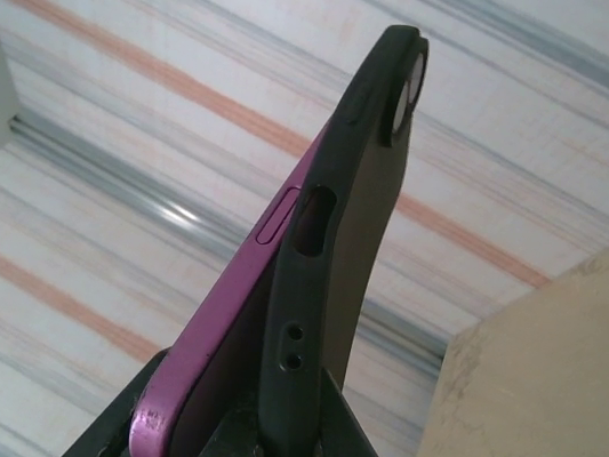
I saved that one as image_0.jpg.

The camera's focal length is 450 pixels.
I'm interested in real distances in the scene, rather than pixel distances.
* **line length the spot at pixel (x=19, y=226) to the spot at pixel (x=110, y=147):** 9 inches
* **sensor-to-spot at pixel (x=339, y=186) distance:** 4 inches
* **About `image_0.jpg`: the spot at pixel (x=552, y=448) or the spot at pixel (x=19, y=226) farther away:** the spot at pixel (x=19, y=226)
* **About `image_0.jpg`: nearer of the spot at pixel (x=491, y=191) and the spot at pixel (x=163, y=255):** the spot at pixel (x=491, y=191)
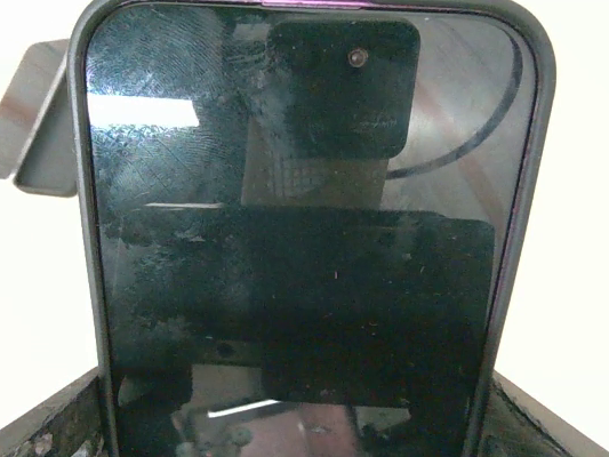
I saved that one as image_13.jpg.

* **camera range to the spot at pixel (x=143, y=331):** 3 inches
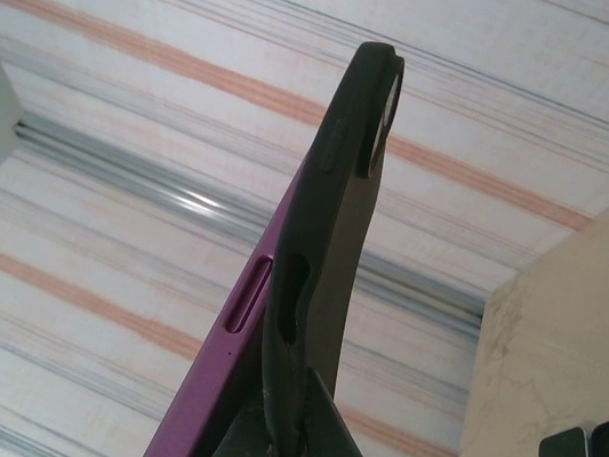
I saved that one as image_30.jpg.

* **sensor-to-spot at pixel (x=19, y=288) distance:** 29 inches
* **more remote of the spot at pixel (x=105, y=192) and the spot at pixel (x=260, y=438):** the spot at pixel (x=105, y=192)
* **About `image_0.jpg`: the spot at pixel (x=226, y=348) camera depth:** 4 inches
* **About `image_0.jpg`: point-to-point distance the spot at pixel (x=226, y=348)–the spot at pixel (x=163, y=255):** 31 inches
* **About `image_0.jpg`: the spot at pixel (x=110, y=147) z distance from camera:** 33 inches
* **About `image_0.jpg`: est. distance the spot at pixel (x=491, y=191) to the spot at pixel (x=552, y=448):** 11 inches
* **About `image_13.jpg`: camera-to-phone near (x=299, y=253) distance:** 3 inches
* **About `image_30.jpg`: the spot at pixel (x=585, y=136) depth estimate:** 19 inches
